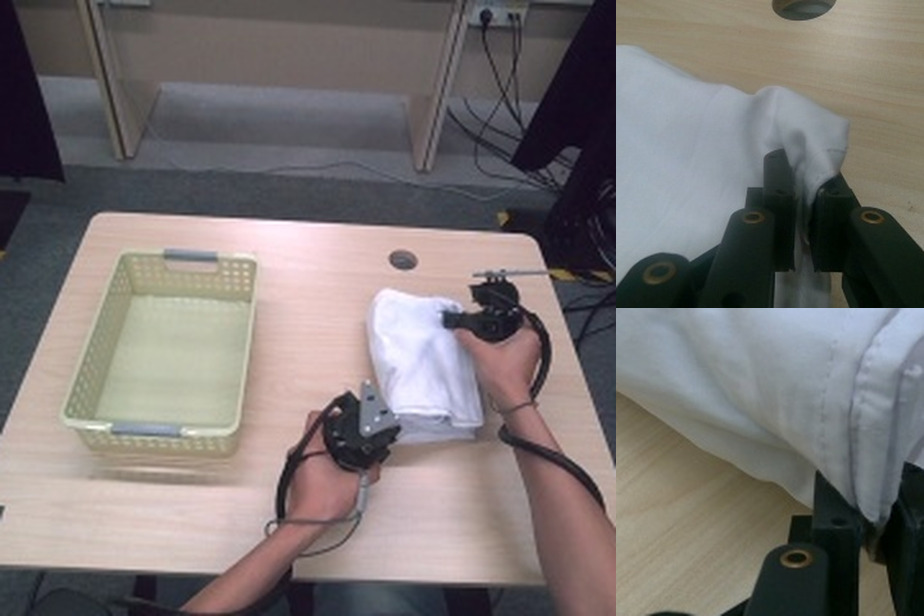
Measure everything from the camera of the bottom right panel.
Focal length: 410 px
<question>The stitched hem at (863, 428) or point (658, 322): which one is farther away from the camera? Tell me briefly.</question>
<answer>Point (658, 322) is the more distant one.</answer>
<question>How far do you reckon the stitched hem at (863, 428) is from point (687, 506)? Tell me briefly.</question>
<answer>Close to 9 cm.</answer>
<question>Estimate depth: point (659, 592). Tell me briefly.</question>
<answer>Its depth is about 14 cm.</answer>
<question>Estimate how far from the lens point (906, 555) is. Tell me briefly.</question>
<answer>7 cm.</answer>
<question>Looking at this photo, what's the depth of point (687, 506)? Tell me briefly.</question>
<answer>Approximately 16 cm.</answer>
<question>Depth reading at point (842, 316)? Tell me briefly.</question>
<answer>I'd estimate 8 cm.</answer>
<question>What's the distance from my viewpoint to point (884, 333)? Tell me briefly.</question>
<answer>That's 7 cm.</answer>
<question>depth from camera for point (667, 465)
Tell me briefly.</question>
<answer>It's 17 cm away.</answer>
